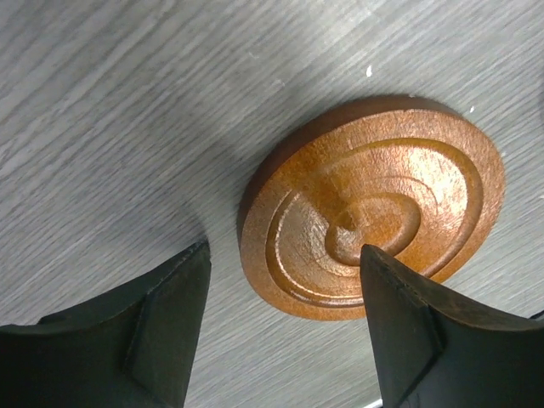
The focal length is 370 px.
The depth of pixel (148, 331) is 0.087 metres.
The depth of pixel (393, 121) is 0.117 metres.
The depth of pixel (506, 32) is 0.116 metres.
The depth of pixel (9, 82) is 0.104 metres.
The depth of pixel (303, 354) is 0.213 metres.
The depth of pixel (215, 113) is 0.118 metres.
